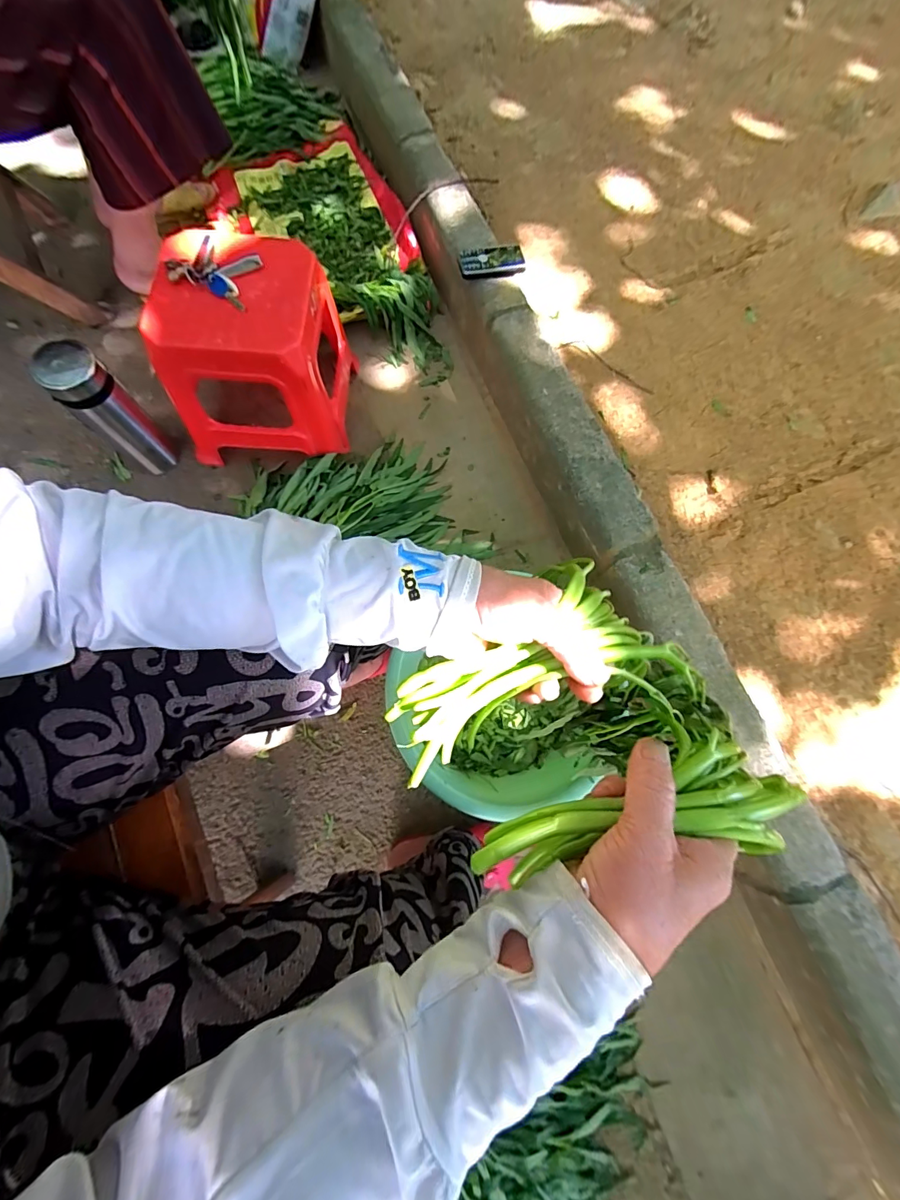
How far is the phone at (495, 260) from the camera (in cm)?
81.1
